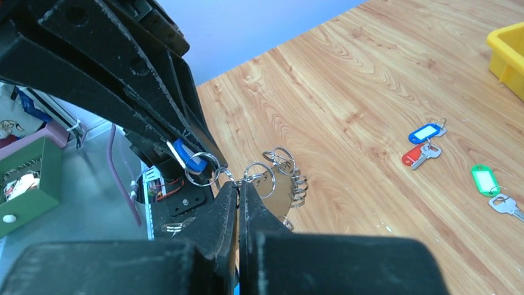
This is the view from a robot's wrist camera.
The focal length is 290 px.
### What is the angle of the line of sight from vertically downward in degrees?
42

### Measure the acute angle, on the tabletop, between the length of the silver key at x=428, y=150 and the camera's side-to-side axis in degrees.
41

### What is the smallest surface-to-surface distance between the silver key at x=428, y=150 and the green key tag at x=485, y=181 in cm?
4.2

